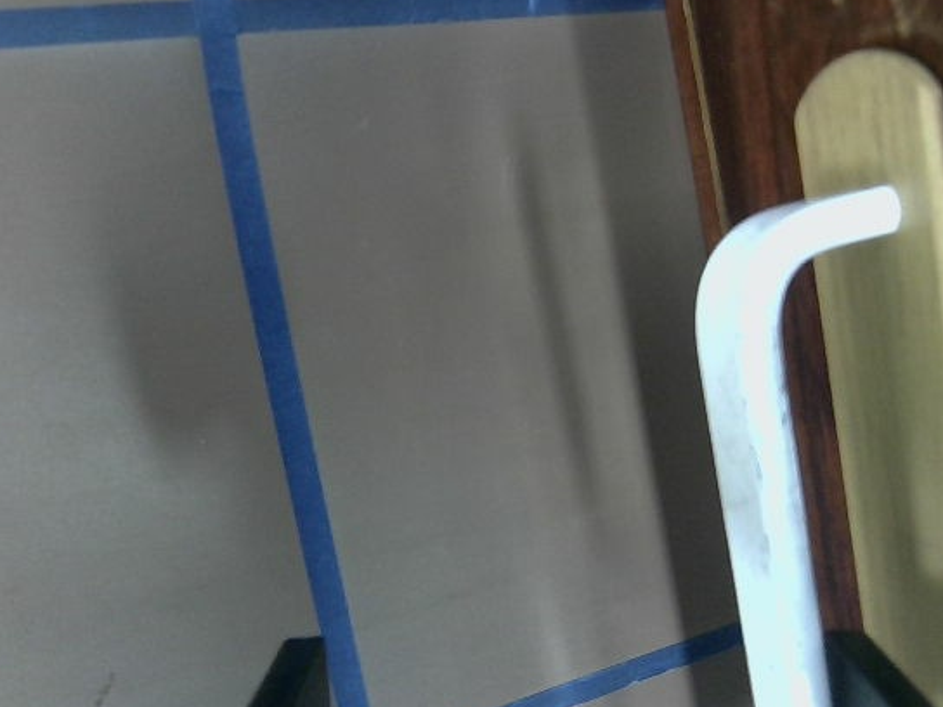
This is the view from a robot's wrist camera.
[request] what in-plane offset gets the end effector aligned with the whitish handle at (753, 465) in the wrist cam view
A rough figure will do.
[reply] 3 cm right and 4 cm up.
